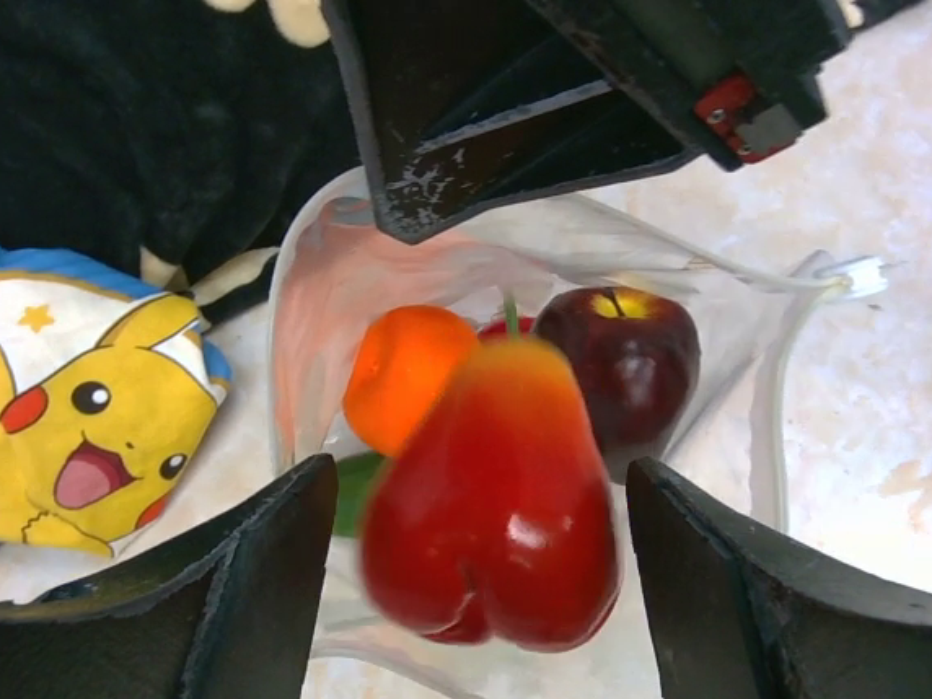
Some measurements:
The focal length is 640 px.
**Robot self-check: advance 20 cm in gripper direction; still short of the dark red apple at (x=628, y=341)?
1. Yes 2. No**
2

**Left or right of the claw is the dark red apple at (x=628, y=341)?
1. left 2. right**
2

